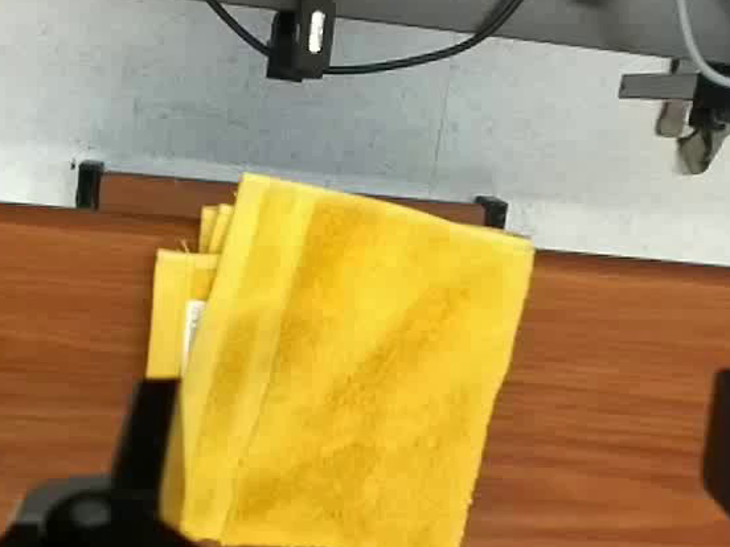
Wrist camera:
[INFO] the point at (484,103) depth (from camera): 122.1 cm
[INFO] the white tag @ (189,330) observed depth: 45.0 cm
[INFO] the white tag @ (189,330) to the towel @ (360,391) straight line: 8.8 cm
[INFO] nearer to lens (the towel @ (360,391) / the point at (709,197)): The towel @ (360,391)
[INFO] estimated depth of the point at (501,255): 46.6 cm
